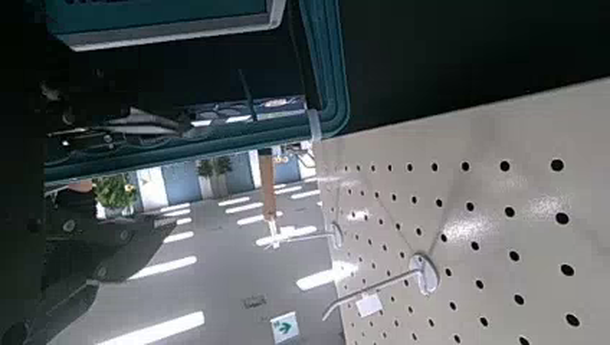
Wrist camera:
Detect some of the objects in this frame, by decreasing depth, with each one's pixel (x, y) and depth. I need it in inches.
ceiling light: [189, 260], 153.7 in
ceiling light: [340, 270], 17.8 in
white pegboard: [510, 203], 7.5 in

